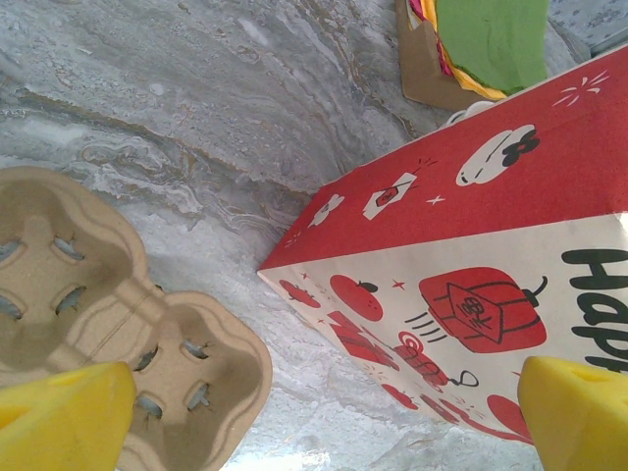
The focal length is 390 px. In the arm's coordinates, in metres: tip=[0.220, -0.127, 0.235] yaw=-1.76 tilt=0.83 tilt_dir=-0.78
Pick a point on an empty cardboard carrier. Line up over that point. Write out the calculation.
Empty cardboard carrier: pixel (89, 294)
Where the gripper would land: (168, 342)
Gap right in the image ≈ -0.053 m
Gap up in the image ≈ 0.031 m
Image right, in the arm's axes = (cos(yaw), sin(yaw)) = (cos(-1.76), sin(-1.76)) = (-0.188, -0.982)
Image up, in the arm's axes = (-sin(yaw), cos(yaw)) = (0.982, -0.188)
Move = gap right × image right + gap up × image up = -0.053 × (-0.188, -0.982) + 0.031 × (0.982, -0.188) = (0.040, 0.046) m
Target = tip + move = (0.220, -0.127) + (0.040, 0.046) = (0.260, -0.081) m
Length of the move = √(0.040² + 0.046²) = 0.061 m
Lined up before the move (within 0.02 m)? 0.061 ≥ 0.02, so no
